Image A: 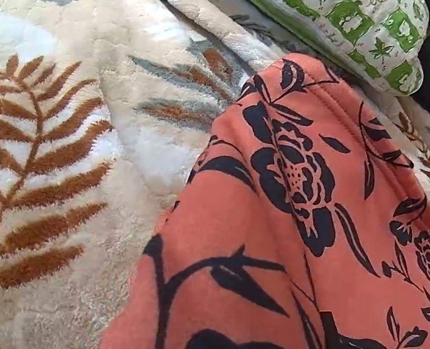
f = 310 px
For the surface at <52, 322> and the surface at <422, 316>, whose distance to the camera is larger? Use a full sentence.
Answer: Between the surface at <422, 316> and the surface at <52, 322>, the one that lies farther from the camera is the surface at <422, 316>.
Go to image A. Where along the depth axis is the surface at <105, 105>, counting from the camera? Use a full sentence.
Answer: The camera is separated from the surface at <105, 105> by 159 mm.
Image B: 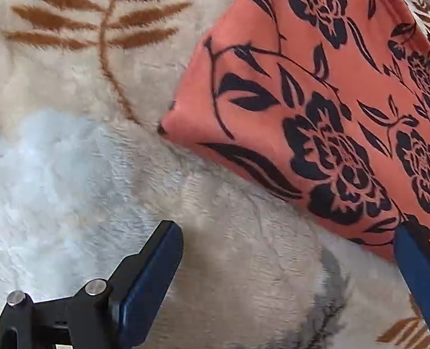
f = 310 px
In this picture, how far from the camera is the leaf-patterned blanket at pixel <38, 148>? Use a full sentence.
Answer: From the lens, the leaf-patterned blanket at pixel <38, 148> is about 108 mm away.
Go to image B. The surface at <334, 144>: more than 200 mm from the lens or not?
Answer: no
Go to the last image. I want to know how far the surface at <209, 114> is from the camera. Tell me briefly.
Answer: The surface at <209, 114> is at a depth of 116 mm.
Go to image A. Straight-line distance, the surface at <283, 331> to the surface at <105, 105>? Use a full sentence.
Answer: The estimated distance from the surface at <105, 105> to the surface at <283, 331> is 142 mm.
